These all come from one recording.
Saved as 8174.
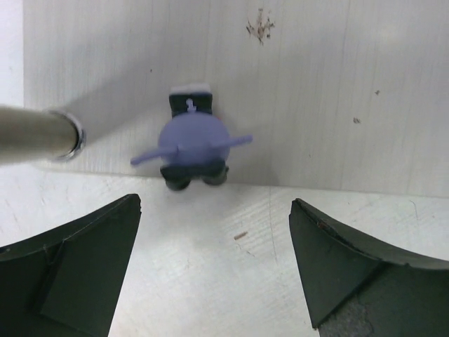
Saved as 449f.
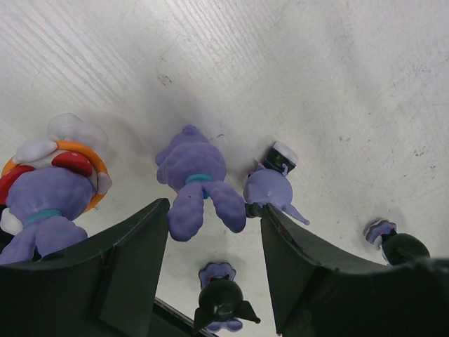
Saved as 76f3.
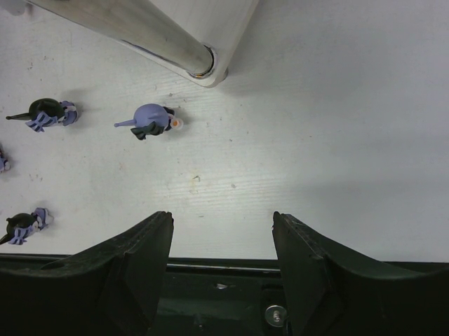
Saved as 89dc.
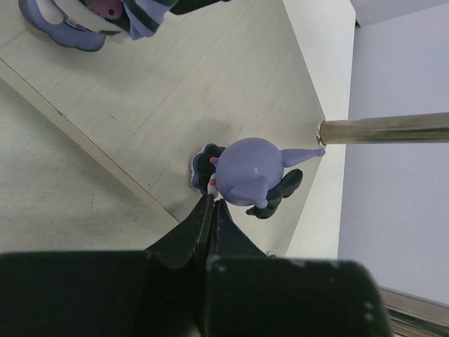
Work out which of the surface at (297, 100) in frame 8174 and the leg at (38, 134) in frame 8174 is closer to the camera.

The leg at (38, 134) in frame 8174.

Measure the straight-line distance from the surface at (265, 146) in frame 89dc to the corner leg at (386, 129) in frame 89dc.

7.2 inches.

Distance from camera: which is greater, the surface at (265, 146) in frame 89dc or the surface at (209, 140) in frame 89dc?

The surface at (209, 140) in frame 89dc.

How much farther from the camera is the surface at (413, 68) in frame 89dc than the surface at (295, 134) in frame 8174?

15.3 inches.

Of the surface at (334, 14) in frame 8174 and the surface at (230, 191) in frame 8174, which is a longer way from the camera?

The surface at (230, 191) in frame 8174.

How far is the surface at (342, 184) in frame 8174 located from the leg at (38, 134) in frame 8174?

6.5 inches.

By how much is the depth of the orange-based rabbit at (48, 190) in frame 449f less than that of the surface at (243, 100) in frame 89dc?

2.9 inches.

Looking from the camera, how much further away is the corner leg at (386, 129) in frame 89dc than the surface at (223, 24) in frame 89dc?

3.1 inches.

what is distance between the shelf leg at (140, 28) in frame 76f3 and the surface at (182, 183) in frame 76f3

9.1 inches.

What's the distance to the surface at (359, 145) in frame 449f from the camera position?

8.8 inches.

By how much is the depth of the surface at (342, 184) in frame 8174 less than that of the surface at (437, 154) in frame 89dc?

13.3 inches.

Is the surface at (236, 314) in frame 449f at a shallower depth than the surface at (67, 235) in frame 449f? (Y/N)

N.

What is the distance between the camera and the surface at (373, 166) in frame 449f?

9.3 inches.

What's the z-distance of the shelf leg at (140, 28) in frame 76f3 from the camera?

4.9 inches.

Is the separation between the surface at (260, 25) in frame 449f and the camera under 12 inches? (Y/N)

Y.

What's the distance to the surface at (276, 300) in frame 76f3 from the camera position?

13.3 inches.

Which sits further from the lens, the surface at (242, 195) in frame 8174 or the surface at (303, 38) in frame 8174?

The surface at (242, 195) in frame 8174.

